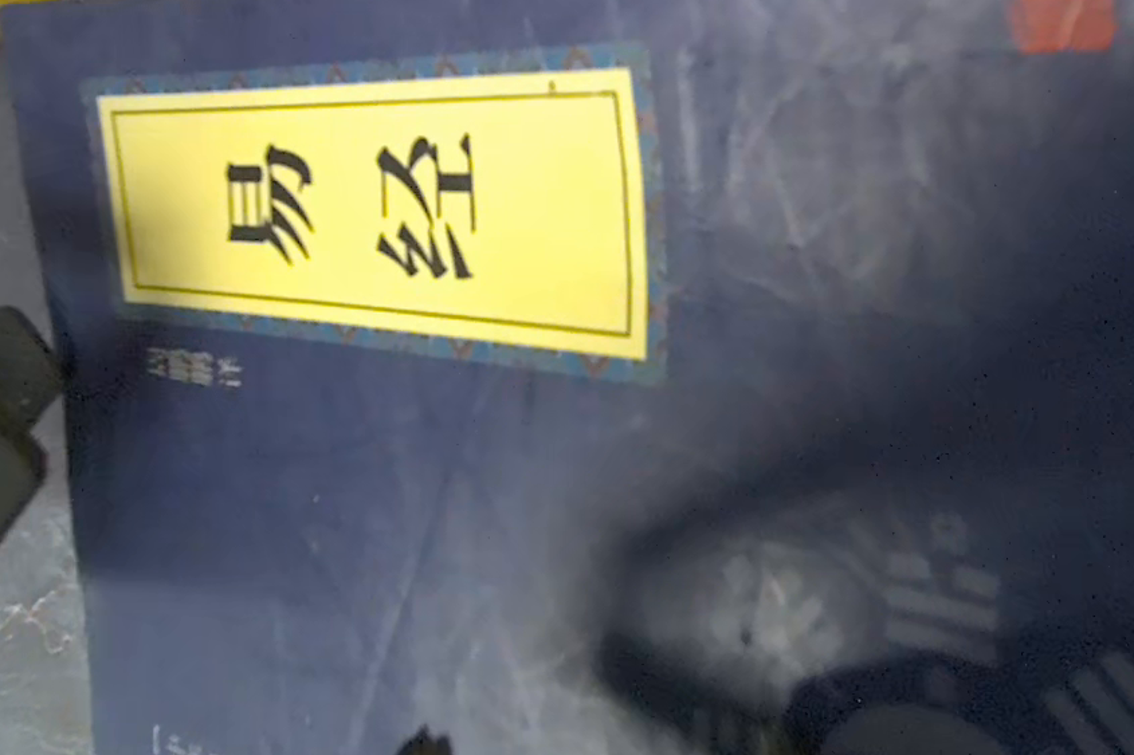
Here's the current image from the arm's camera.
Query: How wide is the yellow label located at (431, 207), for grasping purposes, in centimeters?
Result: I'd estimate 2.8 centimeters.
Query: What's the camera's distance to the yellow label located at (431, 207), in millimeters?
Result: It's about 106 millimeters away.
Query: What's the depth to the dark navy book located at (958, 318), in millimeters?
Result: 78 millimeters.
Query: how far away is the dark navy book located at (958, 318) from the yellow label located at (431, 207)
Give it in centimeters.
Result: Roughly 5.9 centimeters in a straight line.
